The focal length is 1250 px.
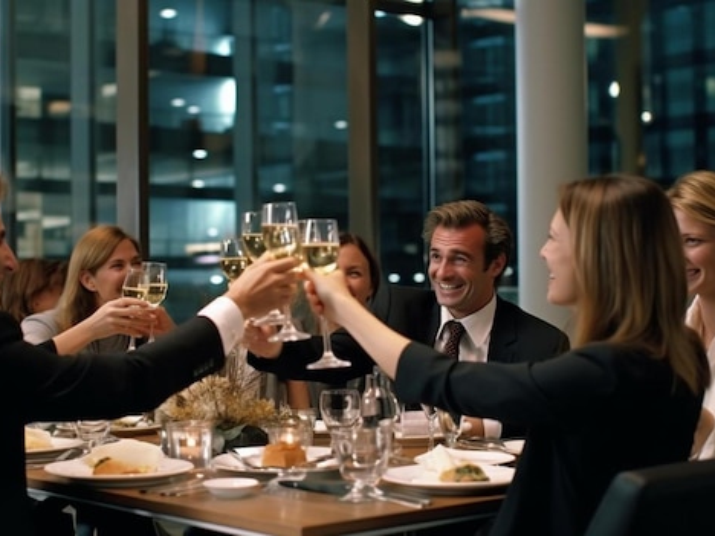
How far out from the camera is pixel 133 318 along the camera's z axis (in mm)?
3390

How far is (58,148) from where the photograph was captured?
20.1ft

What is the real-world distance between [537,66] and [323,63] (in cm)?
143

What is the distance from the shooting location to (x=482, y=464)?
2.80m

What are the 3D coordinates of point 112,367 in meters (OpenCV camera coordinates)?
(-0.49, 0.20, 2.48)

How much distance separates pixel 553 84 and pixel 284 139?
1.58 meters

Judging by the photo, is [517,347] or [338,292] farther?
[517,347]

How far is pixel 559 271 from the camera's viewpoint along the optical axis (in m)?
2.41

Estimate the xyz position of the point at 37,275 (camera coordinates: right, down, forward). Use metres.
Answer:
(-1.31, 0.03, 5.05)

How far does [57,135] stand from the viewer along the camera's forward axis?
20.1 ft

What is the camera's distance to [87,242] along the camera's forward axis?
4719 mm

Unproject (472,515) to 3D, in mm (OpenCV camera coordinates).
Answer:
(233, 500, 2527)

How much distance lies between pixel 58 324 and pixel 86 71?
203cm

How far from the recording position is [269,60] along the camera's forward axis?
6601 mm

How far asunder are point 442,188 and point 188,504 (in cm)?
463

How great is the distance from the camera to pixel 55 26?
6.13 meters

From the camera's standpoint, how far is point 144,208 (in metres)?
5.38

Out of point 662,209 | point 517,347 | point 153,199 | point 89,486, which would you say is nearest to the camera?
point 662,209

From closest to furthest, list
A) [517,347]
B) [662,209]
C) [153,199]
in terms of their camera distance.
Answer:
[662,209] < [517,347] < [153,199]

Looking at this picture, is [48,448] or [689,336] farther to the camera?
[48,448]

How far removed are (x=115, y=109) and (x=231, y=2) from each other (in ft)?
2.85

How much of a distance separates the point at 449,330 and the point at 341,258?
1207mm

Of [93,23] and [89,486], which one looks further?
[93,23]
